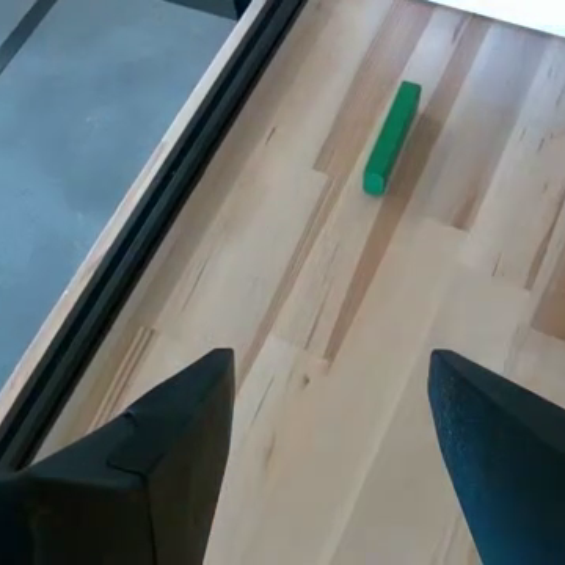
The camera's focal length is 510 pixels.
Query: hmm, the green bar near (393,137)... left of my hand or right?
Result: right
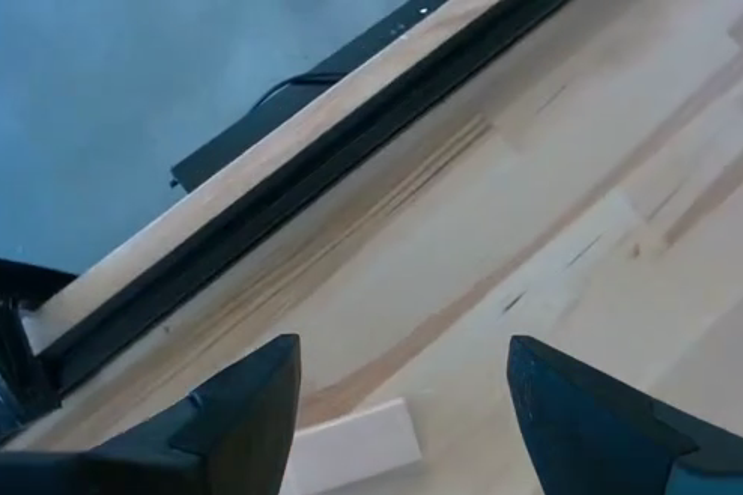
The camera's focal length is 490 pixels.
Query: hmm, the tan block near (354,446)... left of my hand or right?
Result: left
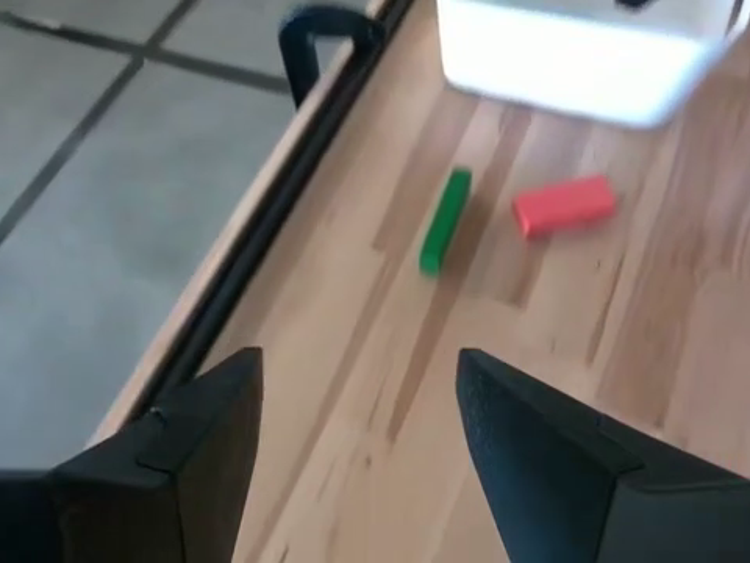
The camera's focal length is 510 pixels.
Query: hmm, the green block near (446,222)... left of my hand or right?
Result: right
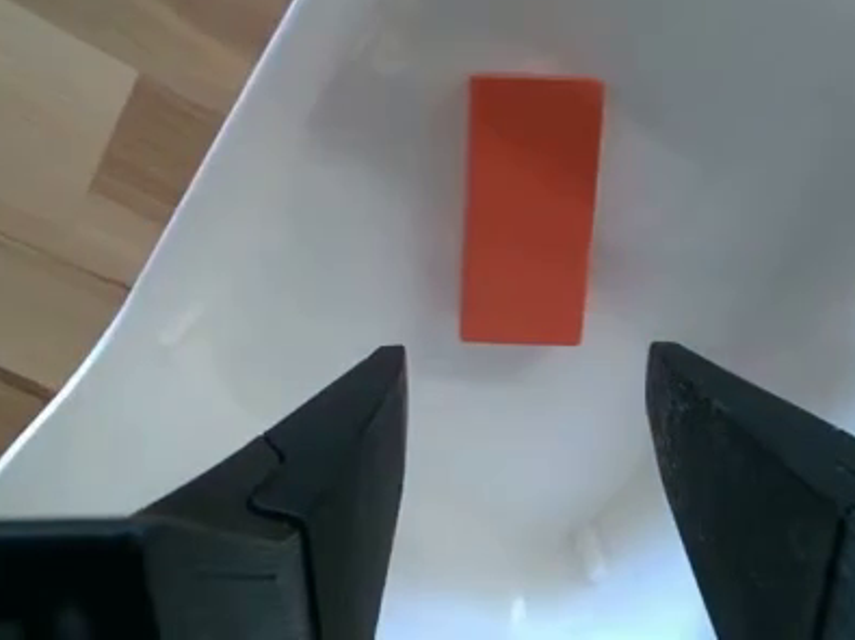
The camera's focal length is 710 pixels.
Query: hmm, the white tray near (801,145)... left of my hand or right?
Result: right
